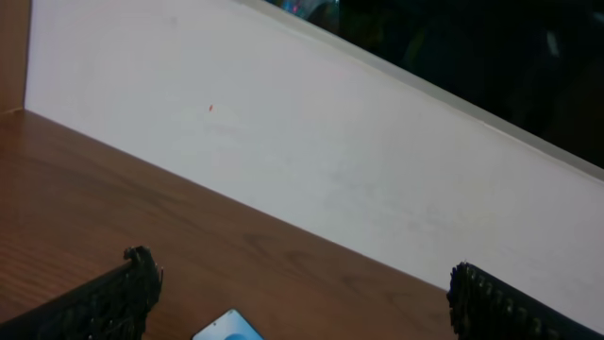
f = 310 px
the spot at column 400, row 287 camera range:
63.9 centimetres.
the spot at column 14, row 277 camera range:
33.4 centimetres.
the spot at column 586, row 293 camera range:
70.0 centimetres.
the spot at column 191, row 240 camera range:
49.4 centimetres.
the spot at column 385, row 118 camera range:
56.3 centimetres.
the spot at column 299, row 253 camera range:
58.6 centimetres.
